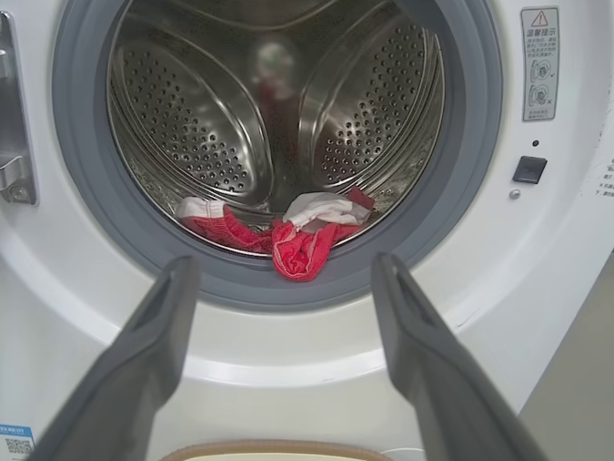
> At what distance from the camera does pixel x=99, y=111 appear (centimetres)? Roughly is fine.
34 centimetres.
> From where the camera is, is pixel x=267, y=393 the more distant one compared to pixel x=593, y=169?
Yes.
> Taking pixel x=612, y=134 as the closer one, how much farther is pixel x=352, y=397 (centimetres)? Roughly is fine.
12 centimetres.
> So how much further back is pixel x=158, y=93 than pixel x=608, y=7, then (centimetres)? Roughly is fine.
38 centimetres.
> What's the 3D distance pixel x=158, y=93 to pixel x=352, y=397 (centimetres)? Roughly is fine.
53 centimetres.
